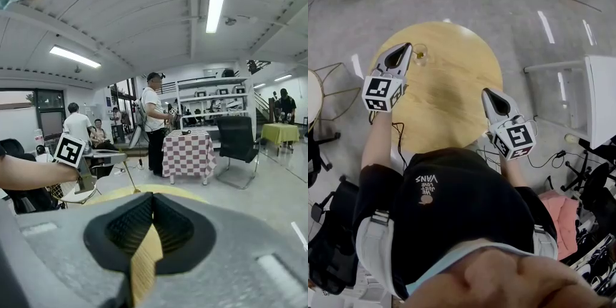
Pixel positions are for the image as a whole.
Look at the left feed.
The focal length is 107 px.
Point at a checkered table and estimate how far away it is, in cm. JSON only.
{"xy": [188, 152], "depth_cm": 145.6}
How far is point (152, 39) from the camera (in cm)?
203.4
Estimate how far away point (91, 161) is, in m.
0.261
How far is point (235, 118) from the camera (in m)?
1.126
